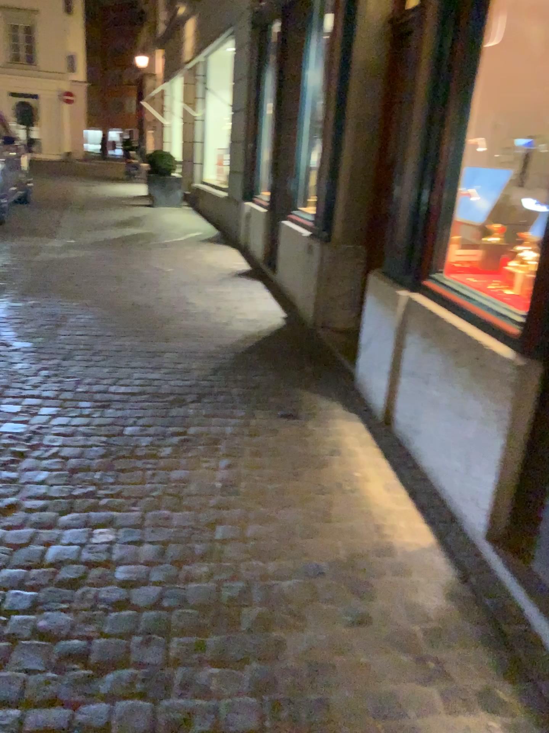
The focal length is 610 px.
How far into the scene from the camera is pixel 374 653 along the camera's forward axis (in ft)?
5.76

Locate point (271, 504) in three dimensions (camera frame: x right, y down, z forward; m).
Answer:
(-0.01, 0.59, 2.46)

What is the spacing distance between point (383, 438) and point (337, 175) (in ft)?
7.47

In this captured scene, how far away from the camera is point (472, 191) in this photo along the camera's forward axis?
2.81 metres

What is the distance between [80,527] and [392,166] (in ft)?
10.8

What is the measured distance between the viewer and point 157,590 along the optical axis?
76.3 inches

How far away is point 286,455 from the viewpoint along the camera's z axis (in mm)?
2861

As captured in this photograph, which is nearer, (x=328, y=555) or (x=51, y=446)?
(x=328, y=555)

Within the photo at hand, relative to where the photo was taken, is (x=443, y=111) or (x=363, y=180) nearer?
(x=443, y=111)

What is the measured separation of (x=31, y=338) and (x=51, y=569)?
246 centimetres

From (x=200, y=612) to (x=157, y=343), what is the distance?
260 cm

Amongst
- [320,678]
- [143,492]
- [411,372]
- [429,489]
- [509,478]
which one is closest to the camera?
[320,678]

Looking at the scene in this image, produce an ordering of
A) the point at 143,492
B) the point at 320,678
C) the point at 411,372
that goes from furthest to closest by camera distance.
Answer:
the point at 411,372, the point at 143,492, the point at 320,678

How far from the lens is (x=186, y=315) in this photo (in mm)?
4902

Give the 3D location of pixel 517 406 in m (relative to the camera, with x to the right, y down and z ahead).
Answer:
(0.82, 0.16, 2.05)

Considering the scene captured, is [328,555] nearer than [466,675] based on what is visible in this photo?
No

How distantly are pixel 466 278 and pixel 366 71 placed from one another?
2091mm

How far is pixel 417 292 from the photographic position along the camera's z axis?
3012 millimetres

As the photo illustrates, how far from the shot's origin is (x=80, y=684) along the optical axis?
1.60 metres

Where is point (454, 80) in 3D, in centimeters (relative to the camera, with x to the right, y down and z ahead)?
(81, -124, 270)

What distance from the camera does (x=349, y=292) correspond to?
4.62m

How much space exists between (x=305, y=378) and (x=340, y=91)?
2200mm

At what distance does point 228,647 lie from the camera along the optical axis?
1746mm
